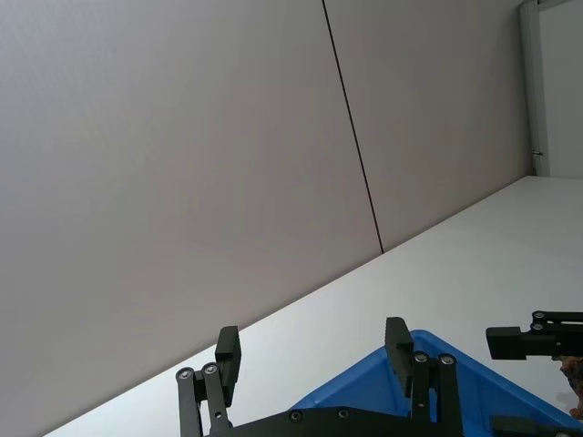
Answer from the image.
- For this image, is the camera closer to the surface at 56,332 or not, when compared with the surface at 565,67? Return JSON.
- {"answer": true}
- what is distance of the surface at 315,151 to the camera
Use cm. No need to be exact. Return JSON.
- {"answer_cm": 56}
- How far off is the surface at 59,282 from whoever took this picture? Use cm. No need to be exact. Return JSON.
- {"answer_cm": 42}
